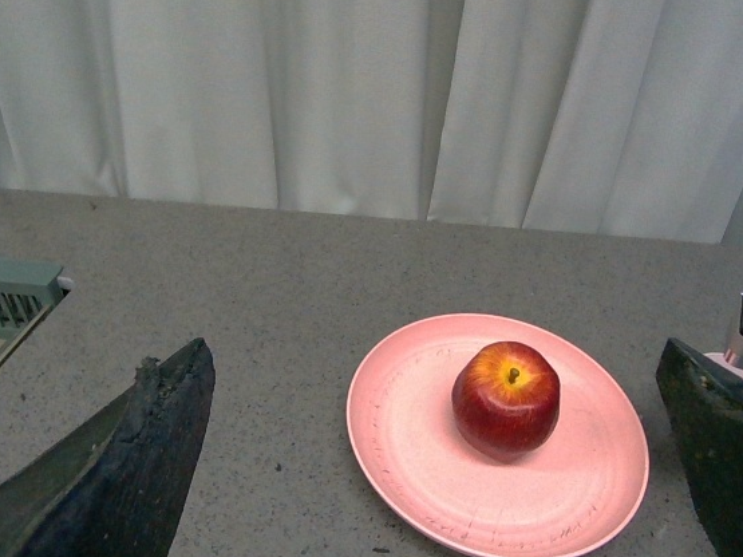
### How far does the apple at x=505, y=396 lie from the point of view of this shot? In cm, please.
36.9 cm

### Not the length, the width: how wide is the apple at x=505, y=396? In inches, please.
3.2 in

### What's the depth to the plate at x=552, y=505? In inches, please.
14.8 in

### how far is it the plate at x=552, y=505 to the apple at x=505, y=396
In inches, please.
3.4 in

